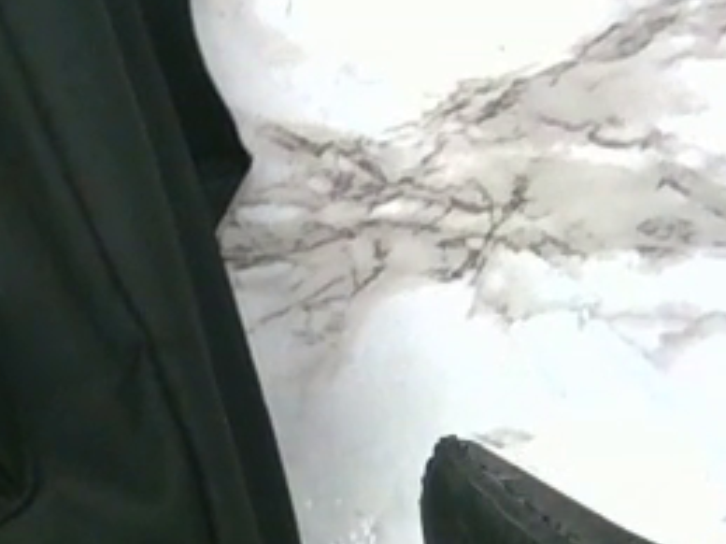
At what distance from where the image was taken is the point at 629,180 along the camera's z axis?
35.9cm

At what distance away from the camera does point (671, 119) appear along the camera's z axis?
0.365 meters

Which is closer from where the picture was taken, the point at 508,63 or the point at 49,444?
the point at 49,444

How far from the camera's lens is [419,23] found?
38.1 cm

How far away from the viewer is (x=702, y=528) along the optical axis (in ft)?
1.066

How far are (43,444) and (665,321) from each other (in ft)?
0.579

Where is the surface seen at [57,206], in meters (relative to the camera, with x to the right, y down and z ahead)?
(-0.068, -0.015, 0.265)

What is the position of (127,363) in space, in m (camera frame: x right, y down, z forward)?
(-0.050, 0.019, 0.254)

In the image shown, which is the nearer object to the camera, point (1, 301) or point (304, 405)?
point (1, 301)

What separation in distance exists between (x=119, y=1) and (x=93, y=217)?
2.49 inches

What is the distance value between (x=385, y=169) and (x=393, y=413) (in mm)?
73

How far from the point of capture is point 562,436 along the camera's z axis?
1.098ft

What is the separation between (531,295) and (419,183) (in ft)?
0.149

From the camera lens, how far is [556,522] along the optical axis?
0.115 metres

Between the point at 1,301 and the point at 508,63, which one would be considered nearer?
the point at 1,301

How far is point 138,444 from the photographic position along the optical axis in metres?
0.248

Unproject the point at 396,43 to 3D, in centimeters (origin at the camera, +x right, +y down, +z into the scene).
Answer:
(0.8, -6.8, 37.9)

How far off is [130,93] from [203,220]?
0.038m

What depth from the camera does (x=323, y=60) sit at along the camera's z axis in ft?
1.241

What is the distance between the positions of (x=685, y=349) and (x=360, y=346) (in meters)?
0.084

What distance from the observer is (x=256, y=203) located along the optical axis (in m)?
0.362
